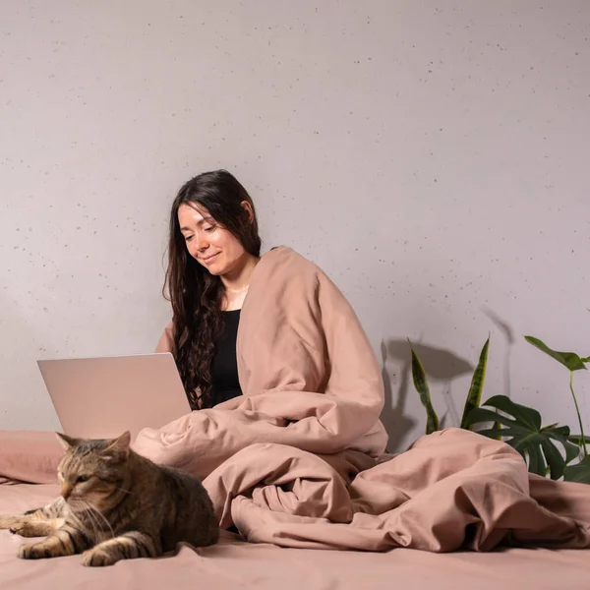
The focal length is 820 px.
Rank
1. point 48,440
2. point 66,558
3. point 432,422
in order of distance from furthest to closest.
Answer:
point 432,422
point 48,440
point 66,558

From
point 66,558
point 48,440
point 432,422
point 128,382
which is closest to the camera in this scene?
point 66,558

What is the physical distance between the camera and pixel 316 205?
3.16 meters

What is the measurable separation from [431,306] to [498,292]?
0.27m

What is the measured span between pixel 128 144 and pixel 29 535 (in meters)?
1.90

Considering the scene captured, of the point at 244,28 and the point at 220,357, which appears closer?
the point at 220,357

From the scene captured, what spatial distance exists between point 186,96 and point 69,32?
0.50m

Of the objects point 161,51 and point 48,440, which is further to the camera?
point 161,51

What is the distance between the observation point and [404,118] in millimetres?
3186

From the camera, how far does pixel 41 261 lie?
122 inches

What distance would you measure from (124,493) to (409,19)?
2407mm

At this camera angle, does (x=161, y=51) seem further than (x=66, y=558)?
Yes

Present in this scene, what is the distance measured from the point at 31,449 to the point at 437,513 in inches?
54.0

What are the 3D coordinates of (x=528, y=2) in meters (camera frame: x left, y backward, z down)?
(-0.93, -3.24, -1.16)

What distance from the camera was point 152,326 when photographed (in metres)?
3.14

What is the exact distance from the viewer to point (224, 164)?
10.4 ft

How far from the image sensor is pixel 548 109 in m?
3.23

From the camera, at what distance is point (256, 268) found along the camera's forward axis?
2467 millimetres

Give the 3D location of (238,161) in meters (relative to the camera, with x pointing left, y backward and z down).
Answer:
(0.22, -3.17, -0.52)

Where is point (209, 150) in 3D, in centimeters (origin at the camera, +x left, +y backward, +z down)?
(33, -315, -56)

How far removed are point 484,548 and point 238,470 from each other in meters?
0.53

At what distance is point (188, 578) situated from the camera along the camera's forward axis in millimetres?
1232

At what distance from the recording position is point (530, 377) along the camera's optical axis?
10.5ft
